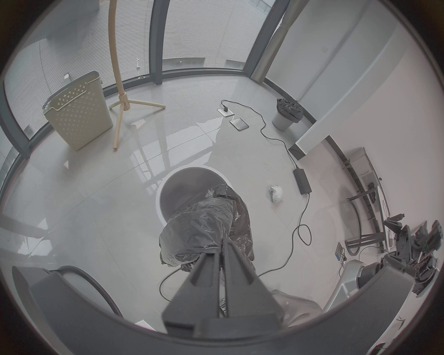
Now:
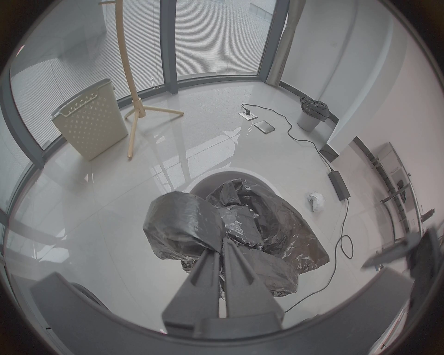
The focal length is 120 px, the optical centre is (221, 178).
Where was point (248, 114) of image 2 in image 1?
[226, 110]
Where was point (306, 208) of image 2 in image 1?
[266, 198]
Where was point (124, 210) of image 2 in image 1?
[112, 195]
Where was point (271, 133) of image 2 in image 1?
[244, 130]
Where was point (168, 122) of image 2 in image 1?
[151, 115]
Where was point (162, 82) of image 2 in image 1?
[147, 72]
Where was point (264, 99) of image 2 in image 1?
[245, 96]
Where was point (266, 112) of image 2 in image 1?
[244, 109]
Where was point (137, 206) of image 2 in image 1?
[123, 191]
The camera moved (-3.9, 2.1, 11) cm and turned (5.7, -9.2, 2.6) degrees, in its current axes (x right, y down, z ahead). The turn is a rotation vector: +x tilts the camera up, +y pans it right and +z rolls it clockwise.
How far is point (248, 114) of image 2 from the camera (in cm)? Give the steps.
In image 1: (226, 110)
Lens distortion: too large to triangulate
Estimated depth: about 86.4 cm
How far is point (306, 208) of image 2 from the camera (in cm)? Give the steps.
In image 1: (266, 198)
Lens distortion: too large to triangulate
Estimated depth: about 51.8 cm
